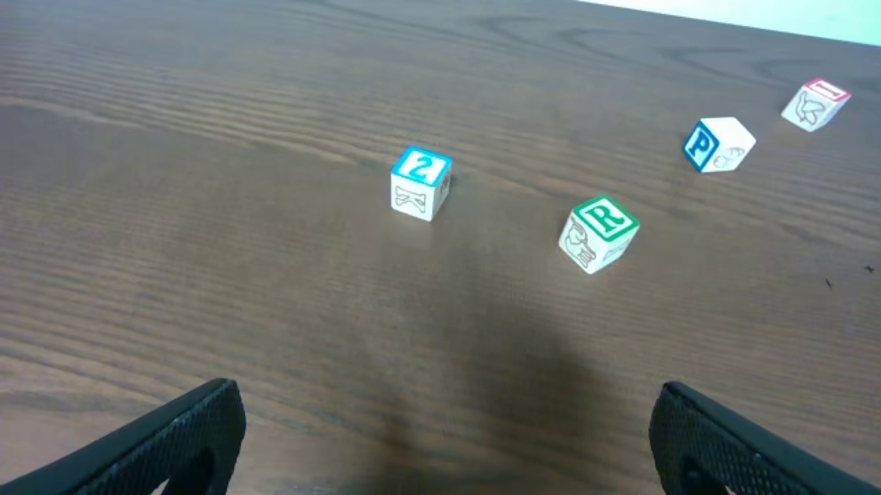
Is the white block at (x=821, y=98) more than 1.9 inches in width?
Nope.
